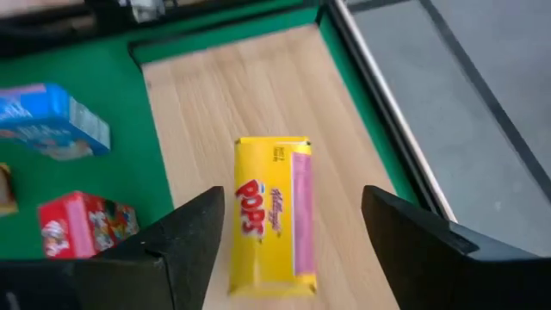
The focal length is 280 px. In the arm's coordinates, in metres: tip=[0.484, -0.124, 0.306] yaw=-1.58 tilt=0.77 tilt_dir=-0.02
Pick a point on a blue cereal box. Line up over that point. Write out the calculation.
Blue cereal box: at (48, 123)
Going straight down, the gripper lands at: (295, 212)
Error right in the picture ≈ -0.257 m
Error up in the picture ≈ 0.124 m
Picture right, in the arm's axes = (cos(yaw), sin(yaw)) = (cos(-1.58), sin(-1.58)) = (-0.009, -1.000)
Picture up, in the arm's axes = (-sin(yaw), cos(yaw)) = (1.000, -0.009)
Move = error right * picture right + error up * picture up = -0.257 * (-0.009, -1.000) + 0.124 * (1.000, -0.009) = (0.126, 0.256) m
Target = tip + move = (0.484, -0.124) + (0.126, 0.256) = (0.610, 0.132) m
Distance to move = sqrt(0.126^2 + 0.256^2) = 0.285 m
Lined up already (within 0.02 m)? 0.285 >= 0.02, so no
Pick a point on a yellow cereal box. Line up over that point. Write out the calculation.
Yellow cereal box: at (272, 271)
Going straight down, the gripper lands at: (295, 212)
Error right in the picture ≈ -0.010 m
Error up in the picture ≈ -0.025 m
Picture right, in the arm's axes = (cos(yaw), sin(yaw)) = (cos(-1.58), sin(-1.58)) = (-0.009, -1.000)
Picture up, in the arm's axes = (-sin(yaw), cos(yaw)) = (1.000, -0.009)
Move = error right * picture right + error up * picture up = -0.010 * (-0.009, -1.000) + (-0.025) * (1.000, -0.009) = (-0.025, 0.010) m
Target = tip + move = (0.484, -0.124) + (-0.025, 0.010) = (0.459, -0.114) m
Distance to move = sqrt((-0.025)^2 + 0.010^2) = 0.027 m
Lined up already (within 0.02 m)? 0.027 >= 0.02, so no
